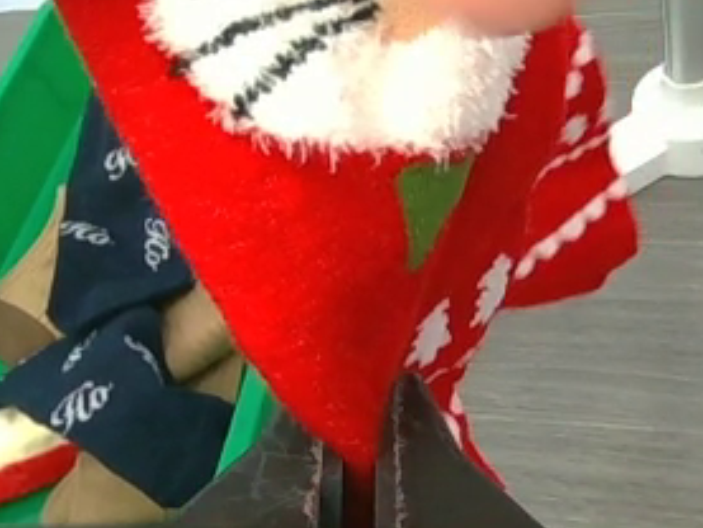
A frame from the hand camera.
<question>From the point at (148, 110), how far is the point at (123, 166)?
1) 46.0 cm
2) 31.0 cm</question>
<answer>1</answer>
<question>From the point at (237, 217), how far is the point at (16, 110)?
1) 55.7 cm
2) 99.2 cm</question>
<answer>1</answer>
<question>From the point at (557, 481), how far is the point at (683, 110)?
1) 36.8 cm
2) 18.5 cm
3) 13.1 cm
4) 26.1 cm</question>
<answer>2</answer>
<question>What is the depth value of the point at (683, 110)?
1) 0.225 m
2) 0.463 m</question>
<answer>2</answer>
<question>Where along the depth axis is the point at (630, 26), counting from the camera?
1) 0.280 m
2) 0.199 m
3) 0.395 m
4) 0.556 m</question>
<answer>4</answer>
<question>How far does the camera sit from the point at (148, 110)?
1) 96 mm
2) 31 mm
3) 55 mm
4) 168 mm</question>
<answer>1</answer>
